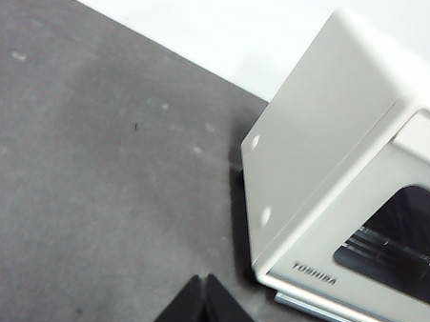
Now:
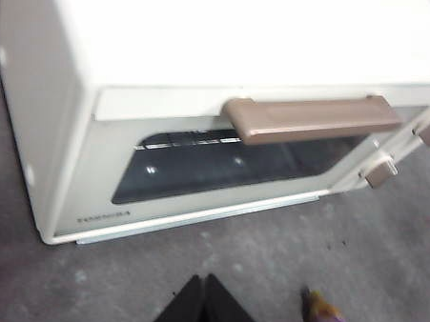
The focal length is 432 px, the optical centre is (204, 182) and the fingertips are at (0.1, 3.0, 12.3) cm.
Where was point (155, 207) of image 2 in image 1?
[358, 289]
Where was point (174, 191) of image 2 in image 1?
[386, 278]
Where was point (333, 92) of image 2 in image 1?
out of view
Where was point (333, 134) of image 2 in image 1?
out of view
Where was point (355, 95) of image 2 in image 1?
out of view
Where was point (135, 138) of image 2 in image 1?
[401, 183]
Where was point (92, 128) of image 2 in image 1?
[383, 150]
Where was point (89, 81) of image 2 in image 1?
[413, 99]
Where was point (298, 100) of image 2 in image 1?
out of view
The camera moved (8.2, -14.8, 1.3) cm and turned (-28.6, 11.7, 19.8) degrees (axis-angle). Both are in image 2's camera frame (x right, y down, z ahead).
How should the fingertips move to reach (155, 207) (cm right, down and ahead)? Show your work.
Match in image 1: (358, 289)
Lens distortion: small
Without the rotation = (358, 289) rotated by (28.6, -11.7, -19.8) degrees = (256, 30)
Shift in y = 30 − 207 = -177 px
Pixels from centre = 30 − 182 = -152 px
Depth = (focal length × move down − pixels from centre × move ahead) / shift = (432 × (-14.8) − (-152) × 1.3) / (-177) = (-6393.6 − (-197.6)) / (-177) = -6196 / (-177) = 35.0 cm
Right of the camera = (x − centre x) × depth / focal length = (155 − 204) × 35.0 / 432 = -4.0 cm
Down from the camera = (y − centre y) × depth / focal length = (207 − 182) × 35.0 / 432 = 2.0 cm
Offset = (right, down, depth) − fingertips = (-4.0, 2.0, 35.0) − (0.1, 3.0, 12.3) = (-4.1, -1.0, 22.7) cm
Between the fingers? no
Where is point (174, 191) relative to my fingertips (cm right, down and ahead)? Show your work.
Match in image 1: (386, 278)
Lens distortion: small
Without the rotation = (386, 278) rotated by (28.6, -11.7, -19.8) degrees = (279, 10)
Shift in y = 10 − 191 = -181 px
Pixels from centre = 10 − 182 = -172 px
Depth = (focal length × move down − pixels from centre × move ahead) / shift = (432 × (-14.8) − (-172) × 1.3) / (-181) = (-6393.6 − (-223.6)) / (-181) = -6170 / (-181) = 34.1 cm
Right of the camera = (x − centre x) × depth / focal length = (174 − 204) × 34.1 / 432 = -2.4 cm
Down from the camera = (y − centre y) × depth / focal length = (191 − 182) × 34.1 / 432 = 0.7 cm
Offset = (right, down, depth) − fingertips = (-2.4, 0.7, 34.1) − (0.1, 3.0, 12.3) = (-2.5, -2.3, 21.8) cm
Between the fingers? no
